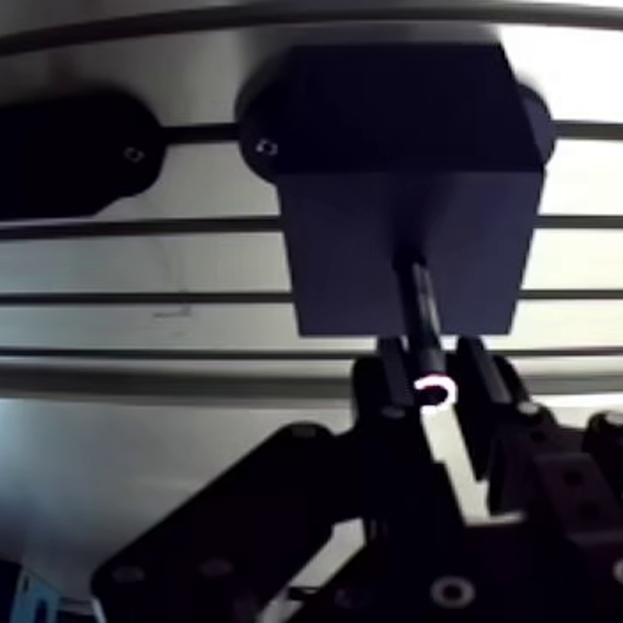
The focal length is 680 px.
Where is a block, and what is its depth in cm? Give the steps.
Position in the image: (404, 170)
Endpoints: (276, 189), (542, 189)
Size in pixels = 542 - 276 = 266 px
Real size ≈ 7.4 cm
Depth = focal length · real size / size in pixels = 680 · 7.4 / 266 = 18.9 cm
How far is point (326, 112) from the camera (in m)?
0.199
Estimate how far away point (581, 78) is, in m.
0.226
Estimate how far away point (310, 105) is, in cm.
20.2
